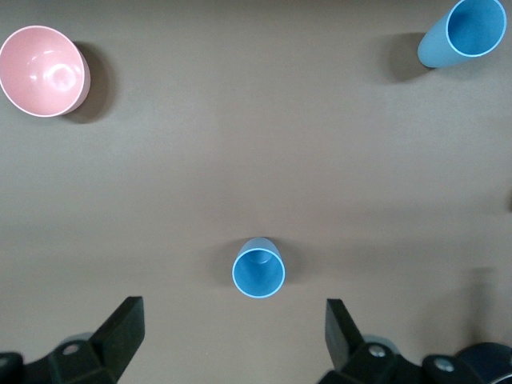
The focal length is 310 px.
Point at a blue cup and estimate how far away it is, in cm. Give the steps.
Position in the image: (470, 31)
Opposite edges: (444, 16), (482, 55)
Span in pixels = √((482 - 444)² + (55 - 16)²) = 54 px
Real span ≈ 7.7 cm
Depth = focal length × real span / span in pixels = 310 × 7.7 / 54 = 44.2 cm
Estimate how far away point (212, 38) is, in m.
0.514
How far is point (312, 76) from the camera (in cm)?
51.9
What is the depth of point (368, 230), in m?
0.553
